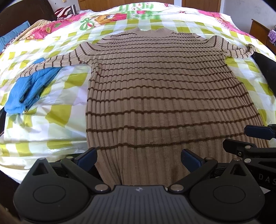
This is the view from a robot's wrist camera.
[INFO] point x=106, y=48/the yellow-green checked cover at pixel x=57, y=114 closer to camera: The yellow-green checked cover at pixel x=57, y=114
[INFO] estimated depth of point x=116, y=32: 42.2 cm
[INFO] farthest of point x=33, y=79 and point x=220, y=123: Point x=33, y=79
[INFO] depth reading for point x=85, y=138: 19.9 cm
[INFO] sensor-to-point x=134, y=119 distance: 19.7 cm
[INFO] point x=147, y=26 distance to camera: 45.0 cm
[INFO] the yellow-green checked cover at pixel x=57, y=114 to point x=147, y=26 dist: 49.9 cm
